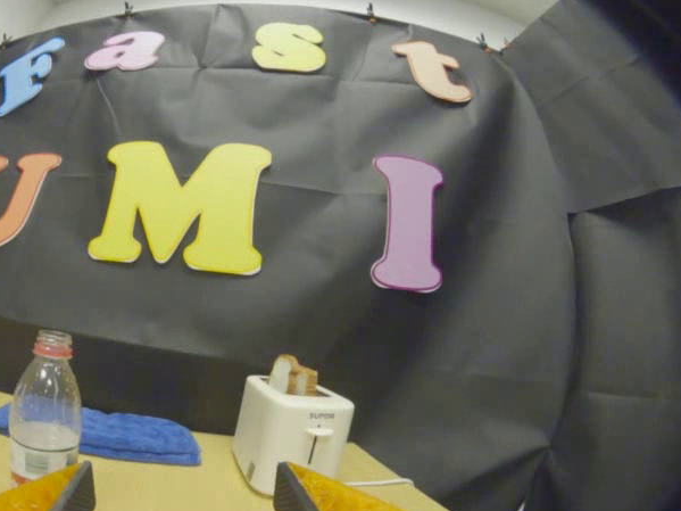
If I'm looking through this camera, how far away is pixel column 484, row 434? Answer in a sentence.
In camera coordinates, pixel column 484, row 434 has a depth of 647 millimetres.
what's the gap in depth from pixel column 358, row 500 to pixel column 379, row 139
Answer in a sentence.
Relative to the camera, pixel column 379, row 139 is deeper than pixel column 358, row 500 by 709 millimetres.
Pixel column 35, row 318 — depth? Answer in a sentence.
The estimated depth of pixel column 35, row 318 from the camera is 552 millimetres.
Need to know if pixel column 337, row 109 is further from the camera than pixel column 470, row 475. (yes/no)
Yes.
How far off is pixel column 198, row 89 from whoever took this picture? Answer in a sentence.
From the viewpoint of this photo, pixel column 198, row 89 is 813 millimetres away.
